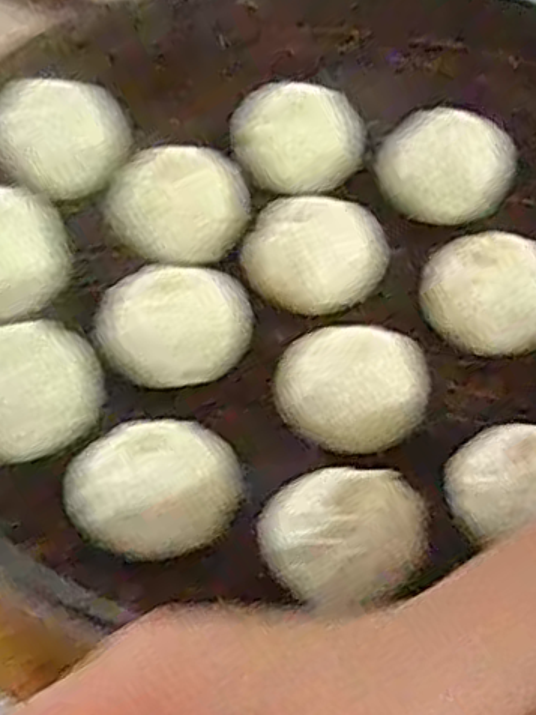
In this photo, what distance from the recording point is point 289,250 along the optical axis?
515 millimetres

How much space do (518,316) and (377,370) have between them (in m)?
0.091

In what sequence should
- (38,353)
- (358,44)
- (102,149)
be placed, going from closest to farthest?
(38,353) < (102,149) < (358,44)

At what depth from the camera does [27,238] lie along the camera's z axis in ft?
1.671

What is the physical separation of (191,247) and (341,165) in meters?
0.102

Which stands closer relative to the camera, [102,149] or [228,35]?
[102,149]

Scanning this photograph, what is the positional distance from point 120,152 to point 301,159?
10.4 centimetres

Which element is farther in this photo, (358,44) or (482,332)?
(358,44)

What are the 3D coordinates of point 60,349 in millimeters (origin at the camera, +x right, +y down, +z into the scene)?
(-99, -2, 463)

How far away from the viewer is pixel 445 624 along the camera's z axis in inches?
9.17

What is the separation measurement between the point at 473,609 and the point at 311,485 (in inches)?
6.67

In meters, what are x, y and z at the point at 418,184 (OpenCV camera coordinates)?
(0.090, -0.102, 0.565)

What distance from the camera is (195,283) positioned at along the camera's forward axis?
49.5 cm

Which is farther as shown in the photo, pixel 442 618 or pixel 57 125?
pixel 57 125

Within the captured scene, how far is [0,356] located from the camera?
453 millimetres

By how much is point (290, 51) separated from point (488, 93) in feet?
0.488

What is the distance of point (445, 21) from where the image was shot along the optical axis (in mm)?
682

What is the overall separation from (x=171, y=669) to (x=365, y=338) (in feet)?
0.918

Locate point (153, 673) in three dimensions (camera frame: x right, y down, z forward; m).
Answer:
(-0.026, 0.070, 0.201)

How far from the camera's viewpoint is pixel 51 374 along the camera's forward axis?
1.513 ft

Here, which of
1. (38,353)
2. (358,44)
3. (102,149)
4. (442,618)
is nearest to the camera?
(442,618)

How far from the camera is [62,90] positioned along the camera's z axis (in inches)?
22.40

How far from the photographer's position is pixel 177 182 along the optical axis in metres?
0.556
